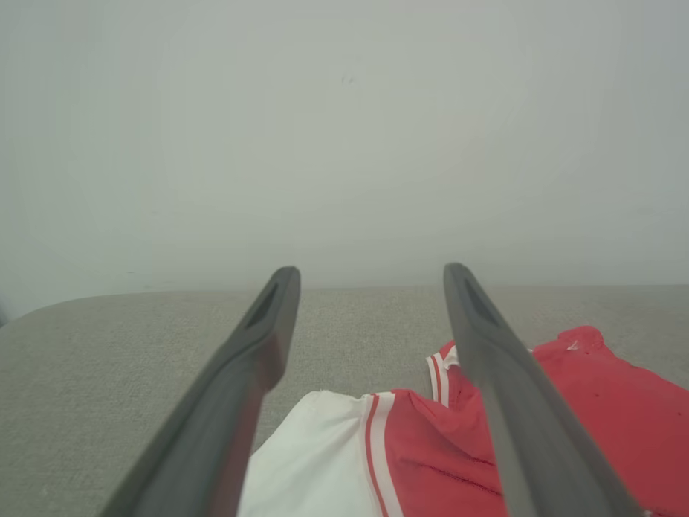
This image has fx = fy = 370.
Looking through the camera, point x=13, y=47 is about 20in away.
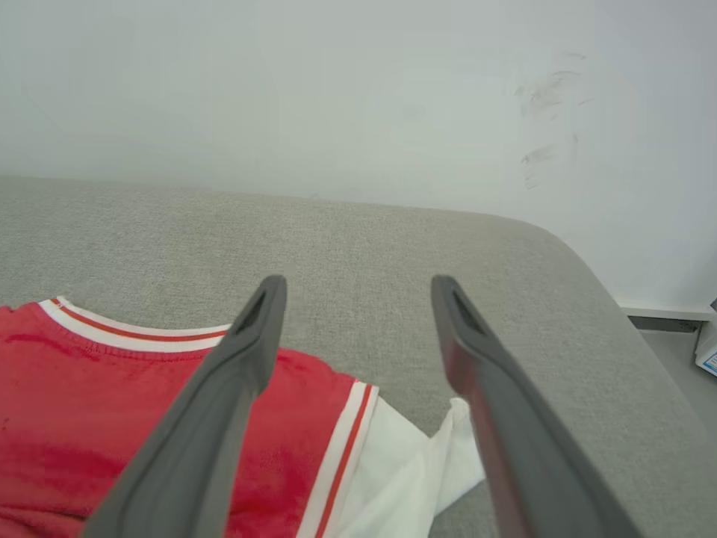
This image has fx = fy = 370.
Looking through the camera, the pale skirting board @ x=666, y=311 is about 32in away.
